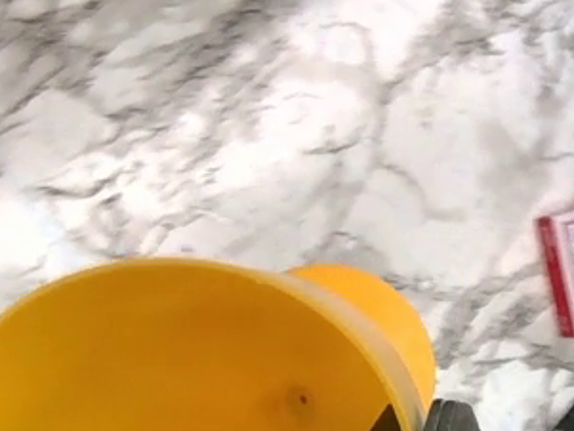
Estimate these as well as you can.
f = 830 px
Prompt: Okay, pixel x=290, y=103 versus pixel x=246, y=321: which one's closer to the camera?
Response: Pixel x=246, y=321

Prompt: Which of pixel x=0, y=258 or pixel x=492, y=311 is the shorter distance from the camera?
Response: Pixel x=0, y=258

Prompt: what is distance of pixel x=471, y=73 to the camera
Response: Roughly 17.0 in

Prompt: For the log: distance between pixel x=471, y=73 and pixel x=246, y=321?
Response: Roughly 11.9 in

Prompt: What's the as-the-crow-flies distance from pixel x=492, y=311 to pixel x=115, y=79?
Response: Roughly 8.3 in

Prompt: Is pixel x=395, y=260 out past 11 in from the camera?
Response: Yep

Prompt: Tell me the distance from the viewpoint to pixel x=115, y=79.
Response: Roughly 14.3 in

